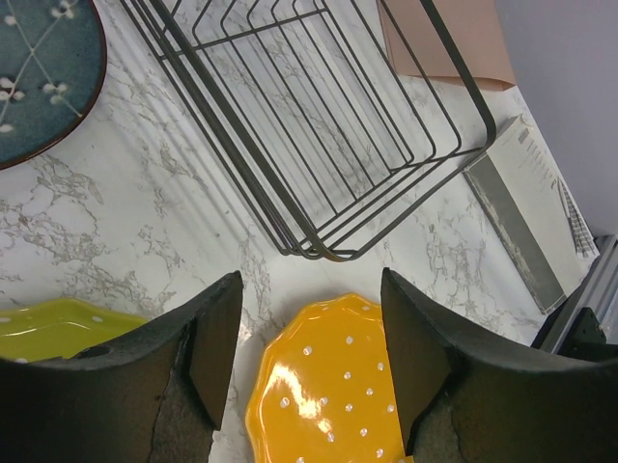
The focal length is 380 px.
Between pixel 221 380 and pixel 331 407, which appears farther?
pixel 331 407

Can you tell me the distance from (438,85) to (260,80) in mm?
279

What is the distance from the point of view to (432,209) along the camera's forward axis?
472 millimetres

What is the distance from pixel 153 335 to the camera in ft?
0.281

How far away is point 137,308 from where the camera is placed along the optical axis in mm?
284

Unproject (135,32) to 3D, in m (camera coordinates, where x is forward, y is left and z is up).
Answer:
(0.322, 0.154, 0.172)

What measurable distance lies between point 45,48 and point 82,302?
0.187 meters

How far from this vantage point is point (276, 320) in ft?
1.114

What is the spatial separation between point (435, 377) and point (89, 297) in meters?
0.267

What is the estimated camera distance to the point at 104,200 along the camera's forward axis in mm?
286

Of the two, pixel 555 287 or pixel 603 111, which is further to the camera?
pixel 603 111

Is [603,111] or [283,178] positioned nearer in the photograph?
[283,178]

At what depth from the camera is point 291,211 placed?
0.242m

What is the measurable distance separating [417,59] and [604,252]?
522 mm

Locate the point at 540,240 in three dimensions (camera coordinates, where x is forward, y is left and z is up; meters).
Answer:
(0.543, -0.326, -0.011)

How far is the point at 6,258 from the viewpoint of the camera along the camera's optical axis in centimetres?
24.9

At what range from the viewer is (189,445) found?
8.7 centimetres

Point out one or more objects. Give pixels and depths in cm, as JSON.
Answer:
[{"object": "grey box", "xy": [512, 217], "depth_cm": 53.1}, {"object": "orange plate", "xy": [333, 386], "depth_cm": 34.5}]
